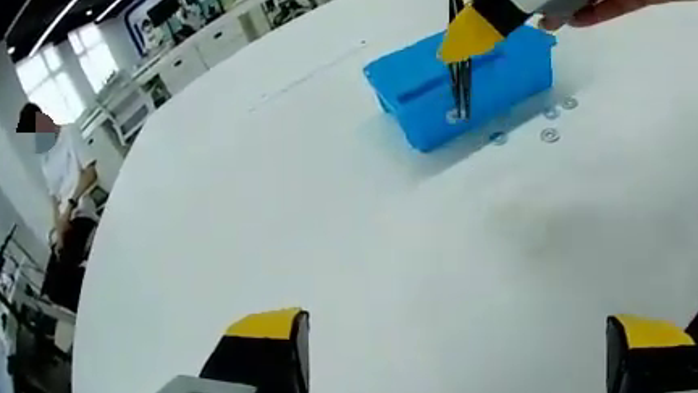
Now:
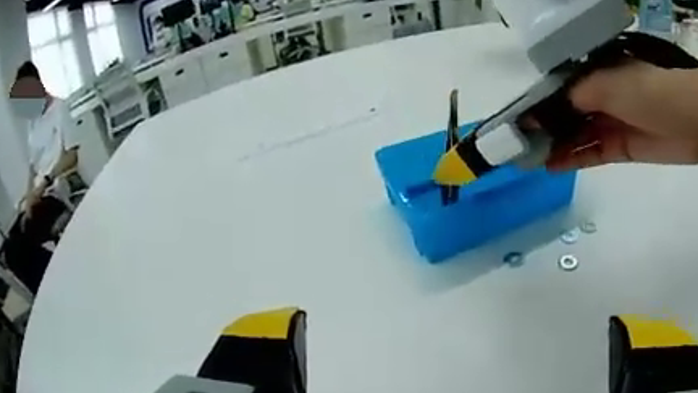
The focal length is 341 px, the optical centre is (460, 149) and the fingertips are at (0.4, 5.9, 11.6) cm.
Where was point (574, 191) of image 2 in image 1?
[553, 75]
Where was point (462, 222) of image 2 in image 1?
[450, 112]
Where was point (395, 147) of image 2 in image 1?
[383, 60]
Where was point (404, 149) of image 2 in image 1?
[392, 60]
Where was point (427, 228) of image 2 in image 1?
[418, 124]
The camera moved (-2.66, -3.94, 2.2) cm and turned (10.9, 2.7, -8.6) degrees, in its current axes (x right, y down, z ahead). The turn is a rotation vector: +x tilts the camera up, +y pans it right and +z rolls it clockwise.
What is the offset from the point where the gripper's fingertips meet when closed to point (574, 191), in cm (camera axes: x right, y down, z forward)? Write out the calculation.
Match in image 1: (553, 75)
Lens distortion: too large to triangulate
Depth ≈ 31.4 cm
Right of the camera ≈ 10.9 cm
Down from the camera ≈ 4.1 cm
From the fingertips = (right, down, depth) − fingertips = (10.9, 4.1, 31.4) − (0.4, 5.9, 11.6) = (10.5, -1.8, 19.8) cm
Between the fingers? no
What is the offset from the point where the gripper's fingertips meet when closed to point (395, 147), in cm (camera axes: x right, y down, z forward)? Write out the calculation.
Match in image 1: (383, 60)
Lens distortion: too large to triangulate
Depth ≈ 32.9 cm
Right of the camera ≈ -6.4 cm
Down from the camera ≈ -0.1 cm
From the fingertips = (right, down, depth) − fingertips = (-6.4, -0.1, 32.9) − (0.4, 5.9, 11.6) = (-6.8, -6.0, 21.3) cm
Between the fingers? no
